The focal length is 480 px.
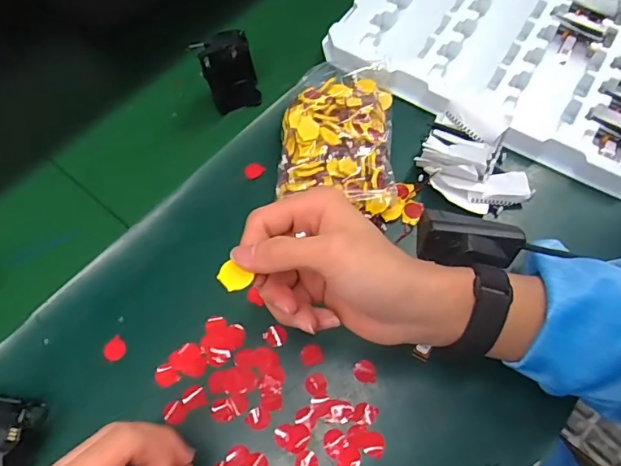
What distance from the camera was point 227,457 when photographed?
34.3 cm

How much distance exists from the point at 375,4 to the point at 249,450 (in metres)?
0.443

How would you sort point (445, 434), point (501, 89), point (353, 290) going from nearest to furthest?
point (353, 290) → point (445, 434) → point (501, 89)

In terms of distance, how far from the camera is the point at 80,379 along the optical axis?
0.367 metres

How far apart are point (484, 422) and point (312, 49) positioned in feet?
1.300

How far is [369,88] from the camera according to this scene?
465mm

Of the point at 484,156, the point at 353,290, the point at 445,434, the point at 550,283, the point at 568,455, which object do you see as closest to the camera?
the point at 353,290

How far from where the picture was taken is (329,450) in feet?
1.126

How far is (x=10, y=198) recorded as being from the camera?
1.457 ft

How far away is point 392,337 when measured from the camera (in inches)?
11.88

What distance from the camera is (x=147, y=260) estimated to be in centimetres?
41.4

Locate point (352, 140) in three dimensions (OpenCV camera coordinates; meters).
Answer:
(0.037, -0.080, 0.418)

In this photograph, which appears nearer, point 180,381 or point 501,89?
point 180,381

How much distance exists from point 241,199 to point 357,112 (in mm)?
131

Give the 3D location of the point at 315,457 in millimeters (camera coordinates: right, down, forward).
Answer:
(4, 158, 342)

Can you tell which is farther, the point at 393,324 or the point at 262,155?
the point at 262,155

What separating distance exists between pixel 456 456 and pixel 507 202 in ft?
0.700

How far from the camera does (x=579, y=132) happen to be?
43.3cm

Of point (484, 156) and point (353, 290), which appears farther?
point (484, 156)

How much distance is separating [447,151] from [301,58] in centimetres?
20.3

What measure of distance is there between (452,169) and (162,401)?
29.6 cm

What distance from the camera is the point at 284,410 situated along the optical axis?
0.356 meters

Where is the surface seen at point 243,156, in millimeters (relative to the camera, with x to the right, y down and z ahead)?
(-60, -70, 447)
